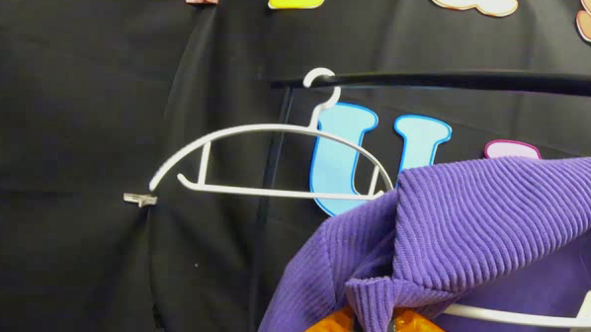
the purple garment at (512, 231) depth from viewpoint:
9.9 cm
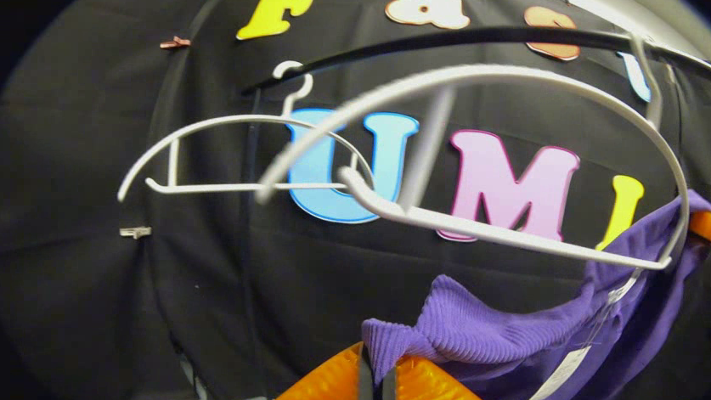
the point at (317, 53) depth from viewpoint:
60.2 cm
